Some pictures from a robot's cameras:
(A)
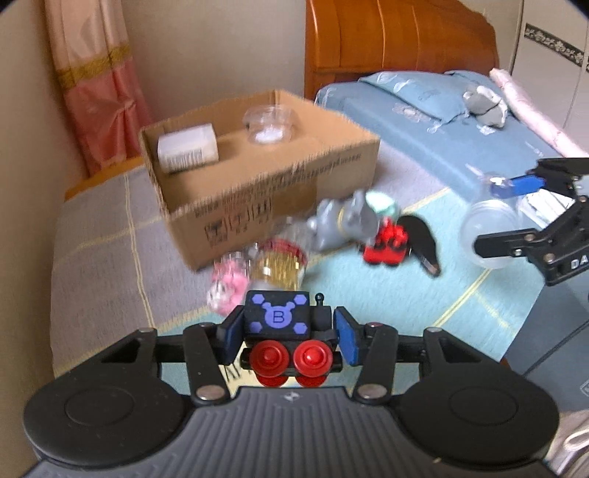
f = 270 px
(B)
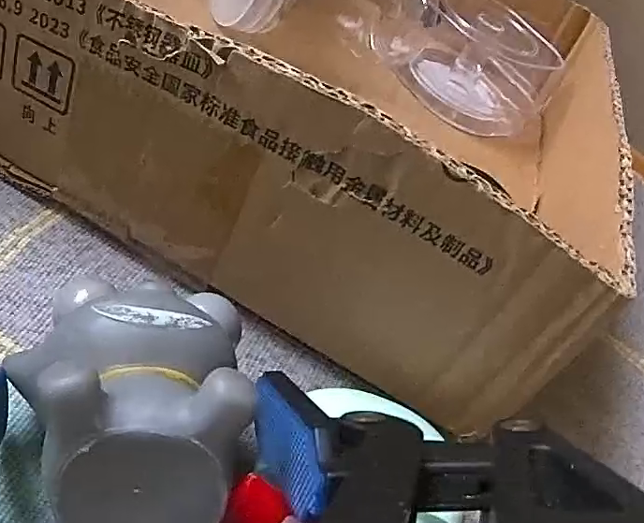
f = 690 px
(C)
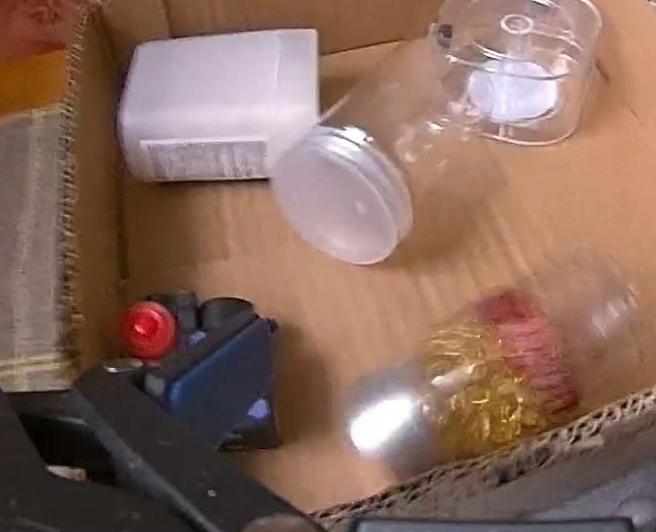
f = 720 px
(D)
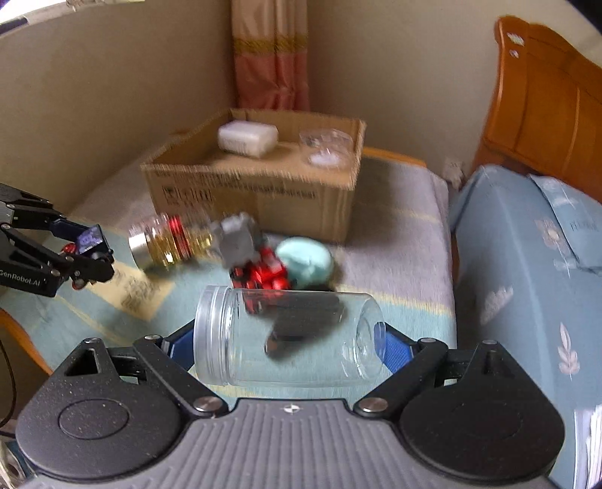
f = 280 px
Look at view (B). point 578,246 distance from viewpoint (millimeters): 209
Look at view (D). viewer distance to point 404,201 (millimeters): 385
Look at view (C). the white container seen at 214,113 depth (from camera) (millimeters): 282
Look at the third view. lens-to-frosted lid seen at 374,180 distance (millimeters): 240
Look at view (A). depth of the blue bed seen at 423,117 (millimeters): 809
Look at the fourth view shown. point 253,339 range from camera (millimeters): 115
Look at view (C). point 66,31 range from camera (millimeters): 650
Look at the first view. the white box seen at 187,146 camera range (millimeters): 334
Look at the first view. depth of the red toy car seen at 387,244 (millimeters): 254
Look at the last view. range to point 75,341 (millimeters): 214
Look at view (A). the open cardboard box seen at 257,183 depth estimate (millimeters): 235
